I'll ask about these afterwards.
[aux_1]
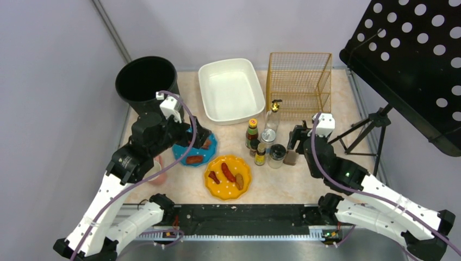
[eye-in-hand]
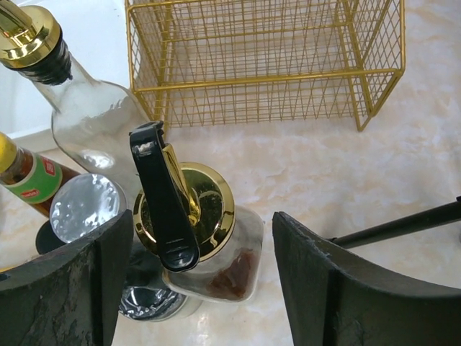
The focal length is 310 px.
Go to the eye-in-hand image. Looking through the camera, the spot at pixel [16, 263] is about 37 cm away.
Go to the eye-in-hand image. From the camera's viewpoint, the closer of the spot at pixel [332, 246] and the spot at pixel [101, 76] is the spot at pixel [332, 246].
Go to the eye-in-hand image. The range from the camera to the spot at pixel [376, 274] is 8 cm.
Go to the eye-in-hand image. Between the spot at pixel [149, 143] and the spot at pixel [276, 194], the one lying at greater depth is the spot at pixel [276, 194].
